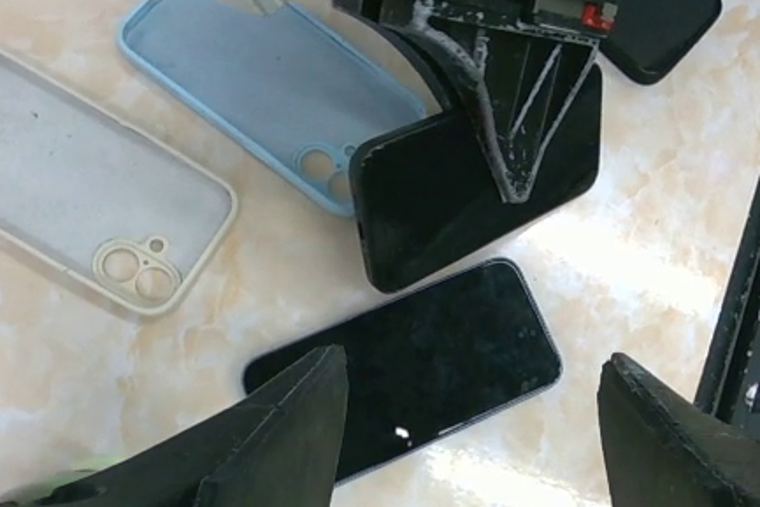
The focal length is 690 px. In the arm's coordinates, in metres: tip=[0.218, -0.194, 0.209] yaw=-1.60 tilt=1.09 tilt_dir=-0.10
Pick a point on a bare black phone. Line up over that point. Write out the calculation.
Bare black phone: pixel (457, 351)
Spot straight below the gripper: (418, 406)
Gap right in the picture ≈ 0.018 m
Gap up in the picture ≈ 0.027 m
Picture right, in the arm's axes = (cos(yaw), sin(yaw)) = (cos(-1.60), sin(-1.60)) = (-0.029, -1.000)
Picture up, in the arm's axes = (-sin(yaw), cos(yaw)) = (1.000, -0.029)
Move = gap right * picture right + gap up * picture up = 0.018 * (-0.029, -1.000) + 0.027 * (1.000, -0.029) = (0.026, -0.019) m
Goal = tip + move = (0.218, -0.194) + (0.026, -0.019) = (0.244, -0.213) m
Length of the move = sqrt(0.026^2 + (-0.019)^2) = 0.032 m
Already lined up (within 0.02 m)? 0.032 >= 0.02, so no
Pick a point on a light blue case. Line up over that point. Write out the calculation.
Light blue case: pixel (276, 81)
Spot straight below the gripper: (418, 406)
Gap right in the picture ≈ -0.076 m
Gap up in the picture ≈ 0.164 m
Picture right, in the arm's axes = (cos(yaw), sin(yaw)) = (cos(-1.60), sin(-1.60)) = (-0.029, -1.000)
Picture up, in the arm's axes = (-sin(yaw), cos(yaw)) = (1.000, -0.029)
Move = gap right * picture right + gap up * picture up = -0.076 * (-0.029, -1.000) + 0.164 * (1.000, -0.029) = (0.166, 0.071) m
Goal = tip + move = (0.218, -0.194) + (0.166, 0.071) = (0.384, -0.123) m
Length of the move = sqrt(0.166^2 + 0.071^2) = 0.181 m
Already lined up (within 0.02 m)? 0.181 >= 0.02, so no
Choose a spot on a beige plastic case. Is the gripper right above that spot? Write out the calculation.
Beige plastic case: pixel (0, 142)
Spot straight below the gripper: (418, 406)
Gap right in the picture ≈ -0.205 m
Gap up in the picture ≈ 0.123 m
Picture right, in the arm's axes = (cos(yaw), sin(yaw)) = (cos(-1.60), sin(-1.60)) = (-0.029, -1.000)
Picture up, in the arm's axes = (-sin(yaw), cos(yaw)) = (1.000, -0.029)
Move = gap right * picture right + gap up * picture up = -0.205 * (-0.029, -1.000) + 0.123 * (1.000, -0.029) = (0.129, 0.201) m
Goal = tip + move = (0.218, -0.194) + (0.129, 0.201) = (0.347, 0.007) m
Length of the move = sqrt(0.129^2 + 0.201^2) = 0.239 m
Lined up (within 0.02 m)? 0.239 >= 0.02, so no
